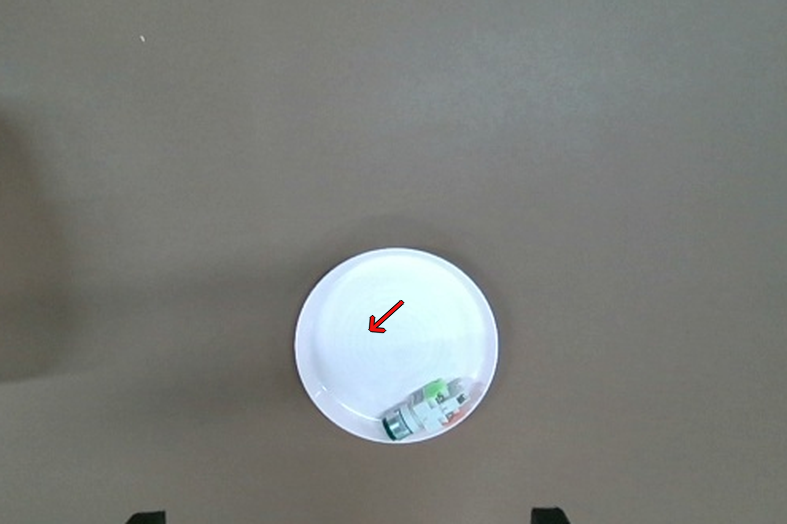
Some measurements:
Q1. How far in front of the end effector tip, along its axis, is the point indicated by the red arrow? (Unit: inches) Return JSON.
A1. {"estimate_in": 16.0}

